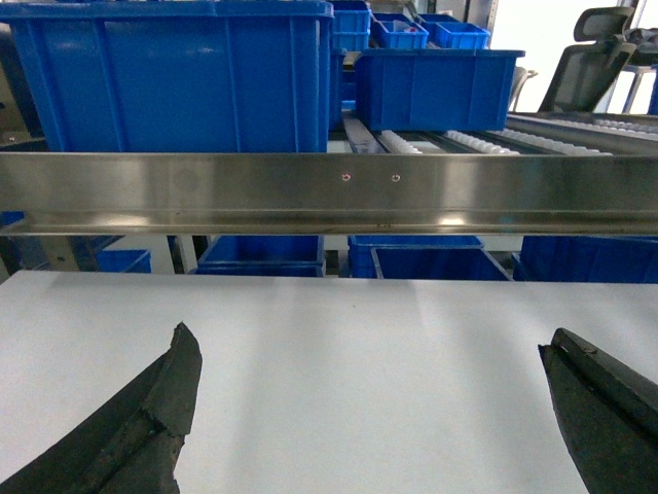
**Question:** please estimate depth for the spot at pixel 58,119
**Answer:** 46.0 cm

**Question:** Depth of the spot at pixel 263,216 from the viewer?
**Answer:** 50.1 cm

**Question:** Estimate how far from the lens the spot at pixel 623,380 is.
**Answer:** 8.1 cm

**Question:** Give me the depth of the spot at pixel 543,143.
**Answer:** 82.7 cm

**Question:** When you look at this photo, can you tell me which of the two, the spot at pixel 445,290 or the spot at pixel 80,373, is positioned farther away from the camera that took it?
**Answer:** the spot at pixel 445,290

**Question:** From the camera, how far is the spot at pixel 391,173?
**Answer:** 48.0 cm

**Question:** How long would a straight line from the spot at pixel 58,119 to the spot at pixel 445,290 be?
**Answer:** 51.0 cm

